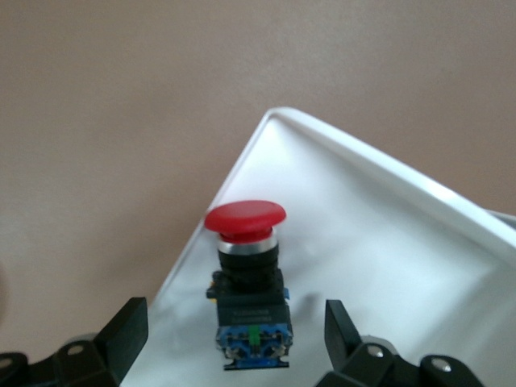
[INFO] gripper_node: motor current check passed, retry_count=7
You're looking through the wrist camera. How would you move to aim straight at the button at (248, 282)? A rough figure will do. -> Right: 1 centimeter; up: 2 centimeters.
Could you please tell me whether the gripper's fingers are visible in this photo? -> Yes, two dark gripper fingers are visible along the bottom edge.
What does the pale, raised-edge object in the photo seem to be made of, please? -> It seems to be made of smooth white plastic.
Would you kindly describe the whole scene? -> A push button with a red mushroom-shaped top and a dark body rests in a white tray-like container. The container sits against a plain beige-brown surface. Two black gripper fingers reach in from the bottom of the view.
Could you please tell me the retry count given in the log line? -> The retry count is 7.
